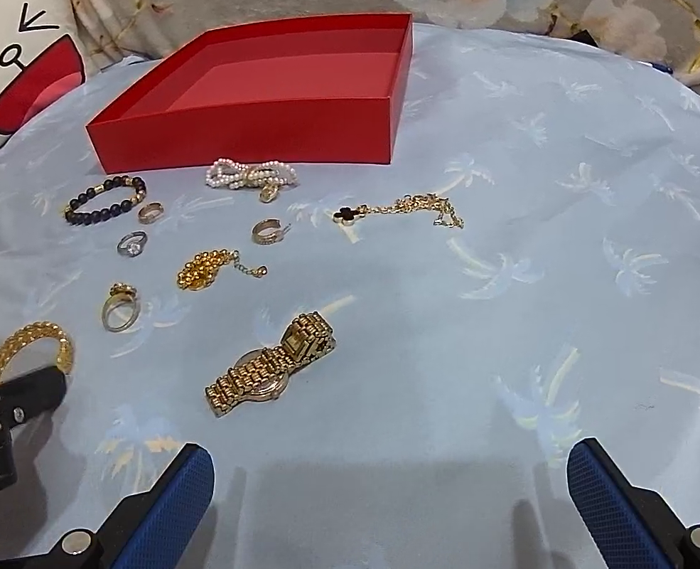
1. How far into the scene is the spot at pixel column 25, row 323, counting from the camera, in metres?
Somewhere near 0.202 m.
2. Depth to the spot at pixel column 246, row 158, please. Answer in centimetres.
About 29.9 cm.
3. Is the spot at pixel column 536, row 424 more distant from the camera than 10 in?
No.
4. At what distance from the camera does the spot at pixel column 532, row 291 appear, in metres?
It's 0.192 m away.
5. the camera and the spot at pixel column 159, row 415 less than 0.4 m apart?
Yes.
